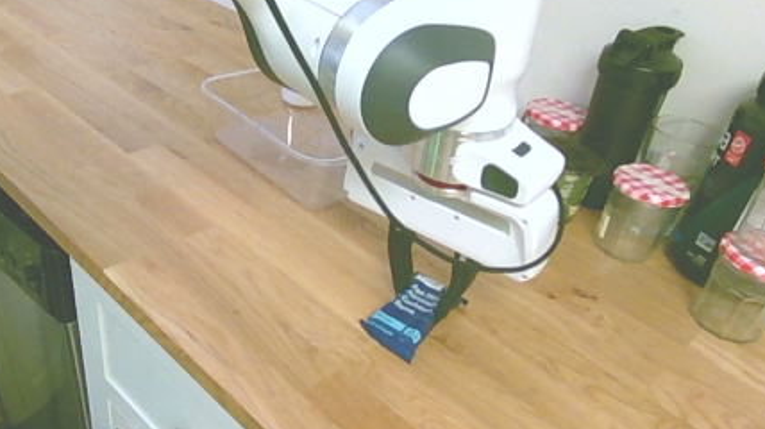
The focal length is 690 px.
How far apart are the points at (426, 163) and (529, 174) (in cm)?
8.0
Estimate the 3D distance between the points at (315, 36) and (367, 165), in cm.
18.1
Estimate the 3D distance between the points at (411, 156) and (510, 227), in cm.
9.9
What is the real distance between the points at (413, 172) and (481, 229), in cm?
7.6
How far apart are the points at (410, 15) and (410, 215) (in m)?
0.221
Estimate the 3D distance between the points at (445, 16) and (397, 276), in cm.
29.3
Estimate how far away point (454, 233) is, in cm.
60.4
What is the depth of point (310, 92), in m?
0.498
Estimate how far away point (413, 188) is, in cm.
61.5
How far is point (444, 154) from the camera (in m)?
0.543
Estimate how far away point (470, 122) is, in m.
0.523
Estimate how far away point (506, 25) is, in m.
0.477
